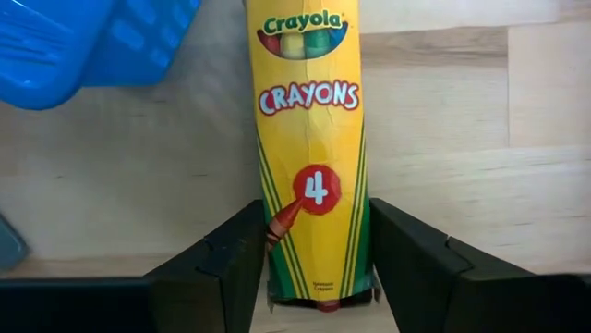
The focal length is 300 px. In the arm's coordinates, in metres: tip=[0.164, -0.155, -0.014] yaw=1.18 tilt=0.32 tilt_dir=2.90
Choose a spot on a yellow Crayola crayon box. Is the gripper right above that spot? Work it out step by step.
Yellow Crayola crayon box: at (315, 158)
Where the gripper would land: (324, 217)
Offset right in the picture ≈ -0.004 m
Offset up in the picture ≈ 0.022 m
Picture right, in the arm's axes = (cos(yaw), sin(yaw)) = (cos(1.18), sin(1.18)) = (0.381, 0.925)
Picture up, in the arm's axes = (-sin(yaw), cos(yaw)) = (-0.925, 0.381)
Move = offset right × picture right + offset up × picture up = -0.004 × (0.381, 0.925) + 0.022 × (-0.925, 0.381) = (-0.022, 0.005) m
Goal = tip + move = (0.164, -0.155) + (-0.022, 0.005) = (0.142, -0.150) m
Length of the move = √((-0.022)² + 0.005²) = 0.023 m
Lined up (within 0.02 m)? 0.023 ≥ 0.02, so no
